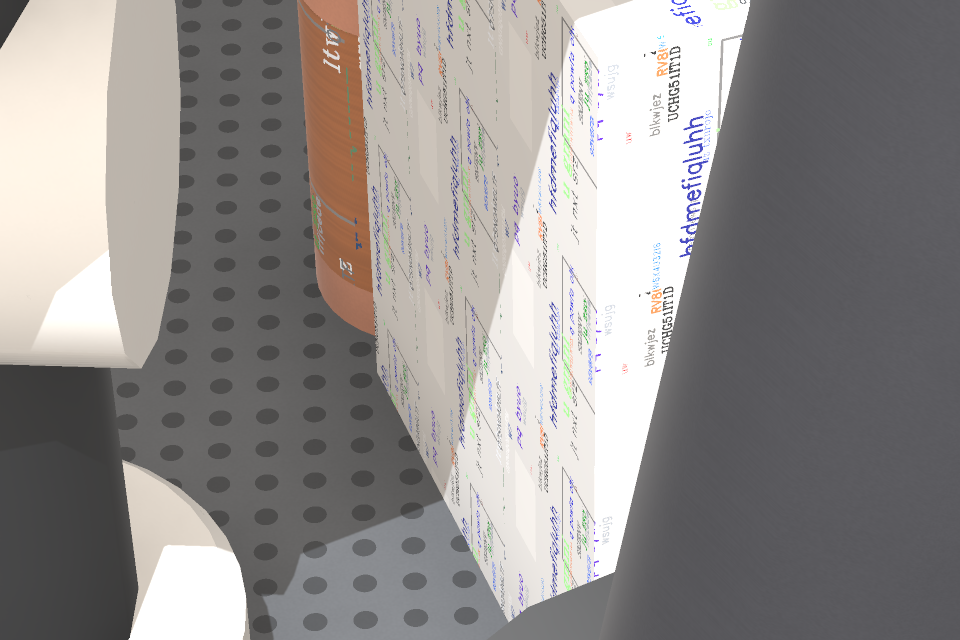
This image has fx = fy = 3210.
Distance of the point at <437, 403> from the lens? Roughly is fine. 78 cm
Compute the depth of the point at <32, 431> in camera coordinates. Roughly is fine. 65 cm
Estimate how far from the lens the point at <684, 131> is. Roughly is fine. 61 cm
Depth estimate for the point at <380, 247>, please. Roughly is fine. 79 cm
